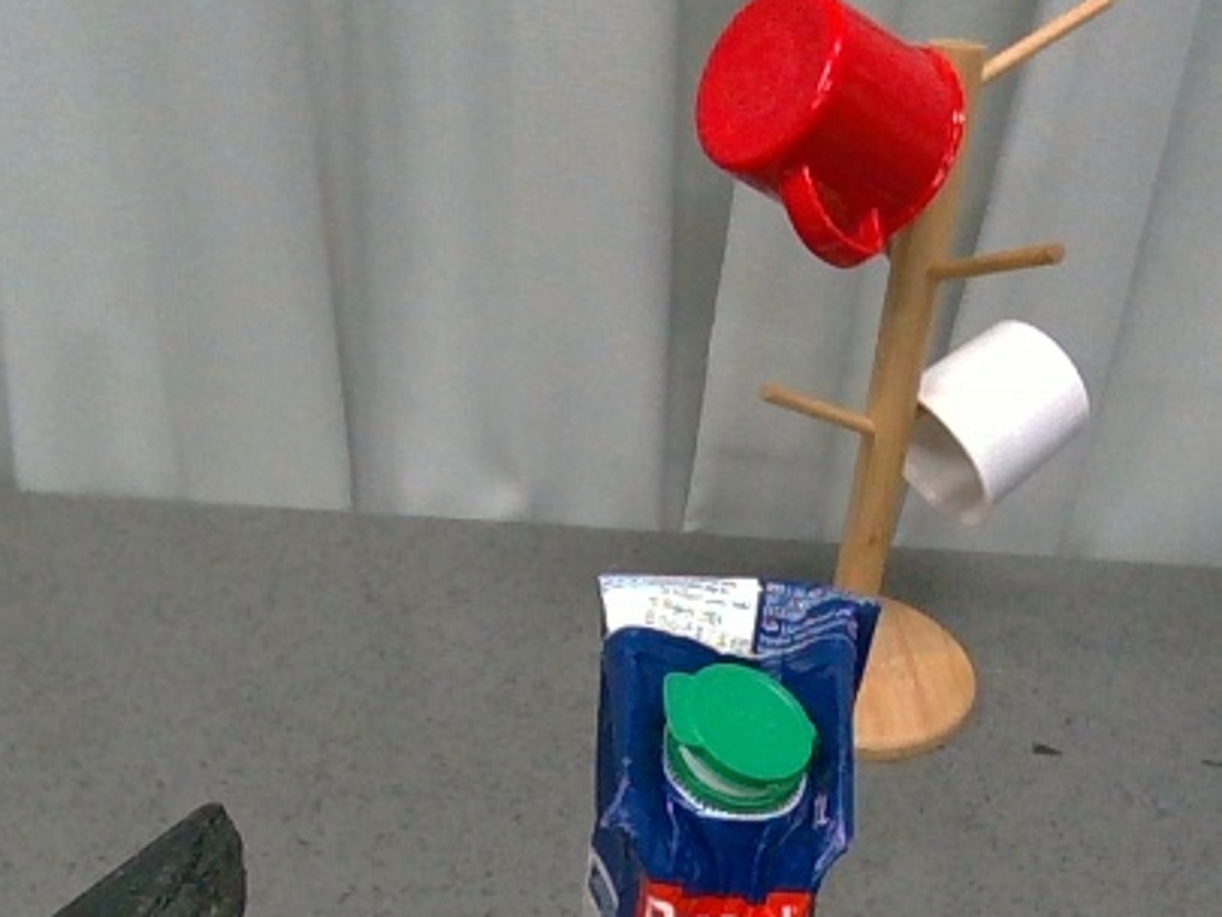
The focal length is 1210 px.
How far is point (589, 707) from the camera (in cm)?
57.2
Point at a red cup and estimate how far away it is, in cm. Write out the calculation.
Pixel: (828, 116)
Endpoints: (733, 22), (927, 198)
Size in pixels = √((927 - 733)² + (198 - 22)²) = 262 px
True size ≈ 9.1 cm
Depth = focal length · true size / size in pixels = 1210 · 9.1 / 262 = 42.0 cm
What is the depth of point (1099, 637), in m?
0.65
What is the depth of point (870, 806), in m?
0.52
